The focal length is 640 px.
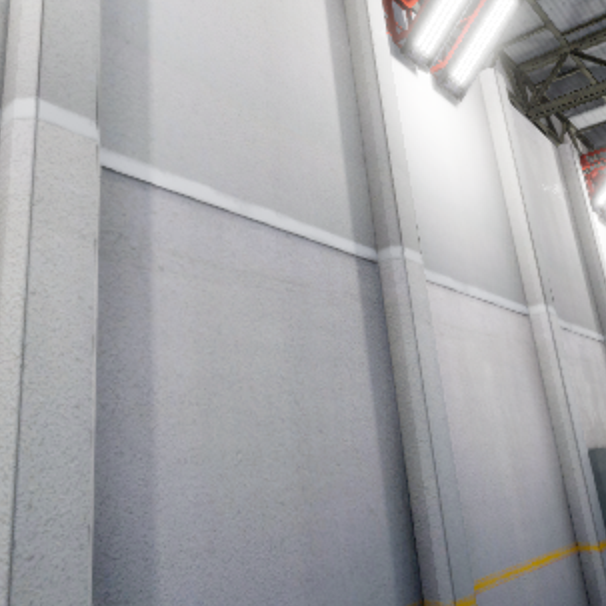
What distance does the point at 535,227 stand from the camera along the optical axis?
1014cm

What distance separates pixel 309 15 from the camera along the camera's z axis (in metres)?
6.36

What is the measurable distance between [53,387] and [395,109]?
520 cm

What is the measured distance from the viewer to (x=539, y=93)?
12.3 m

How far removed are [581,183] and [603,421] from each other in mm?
4783

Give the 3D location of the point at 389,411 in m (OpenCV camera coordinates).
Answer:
(0.71, 0.92, 5.98)

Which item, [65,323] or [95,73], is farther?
[95,73]

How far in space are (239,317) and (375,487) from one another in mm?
1970

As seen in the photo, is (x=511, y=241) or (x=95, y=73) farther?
(x=511, y=241)

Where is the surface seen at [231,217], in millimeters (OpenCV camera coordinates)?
(-558, -656, 4699)

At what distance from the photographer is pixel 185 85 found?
4.56 meters

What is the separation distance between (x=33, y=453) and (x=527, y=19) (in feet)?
36.9

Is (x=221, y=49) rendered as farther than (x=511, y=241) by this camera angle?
No

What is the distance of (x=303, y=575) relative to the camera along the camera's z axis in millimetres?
4594

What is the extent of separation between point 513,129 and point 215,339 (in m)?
7.90

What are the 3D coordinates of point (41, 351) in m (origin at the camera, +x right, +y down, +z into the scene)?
(-1.27, 0.22, 2.96)

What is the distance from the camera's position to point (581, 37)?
1195 centimetres

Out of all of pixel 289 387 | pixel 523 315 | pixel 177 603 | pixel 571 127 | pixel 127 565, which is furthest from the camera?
pixel 571 127

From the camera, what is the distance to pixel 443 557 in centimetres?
578

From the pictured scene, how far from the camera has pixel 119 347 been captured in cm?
364

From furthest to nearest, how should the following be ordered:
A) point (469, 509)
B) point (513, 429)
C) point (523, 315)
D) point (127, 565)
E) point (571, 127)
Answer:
point (571, 127) > point (523, 315) > point (513, 429) > point (469, 509) > point (127, 565)

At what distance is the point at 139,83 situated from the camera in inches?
164

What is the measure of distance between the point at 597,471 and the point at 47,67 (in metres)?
9.28
